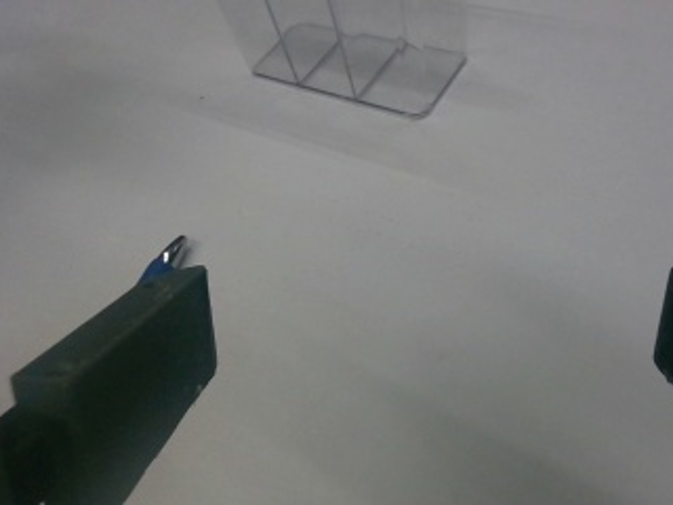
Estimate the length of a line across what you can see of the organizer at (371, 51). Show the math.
Real size ≈ 13.0 cm
Edges: (247, 58), (465, 58)
Apparent size = 465 - 247 = 218 px
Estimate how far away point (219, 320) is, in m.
0.195
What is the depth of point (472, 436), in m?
0.155
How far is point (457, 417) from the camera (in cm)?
15.9
